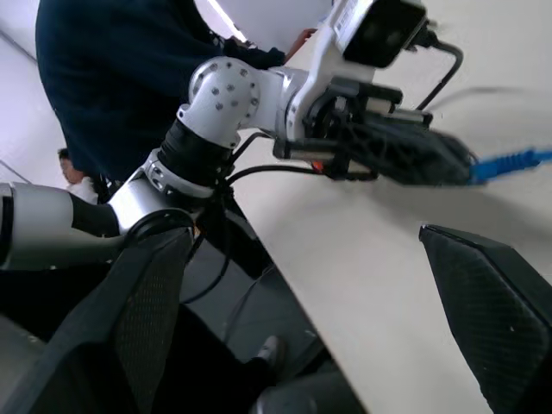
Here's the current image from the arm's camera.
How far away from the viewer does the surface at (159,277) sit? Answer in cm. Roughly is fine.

8 centimeters

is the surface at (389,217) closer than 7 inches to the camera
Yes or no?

no

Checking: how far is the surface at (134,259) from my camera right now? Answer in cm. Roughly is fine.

8 centimeters

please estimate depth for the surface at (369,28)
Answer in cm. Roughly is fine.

18 centimeters

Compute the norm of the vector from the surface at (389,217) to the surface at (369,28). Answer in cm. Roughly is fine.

14 centimeters

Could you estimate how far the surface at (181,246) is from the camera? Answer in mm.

95 millimeters

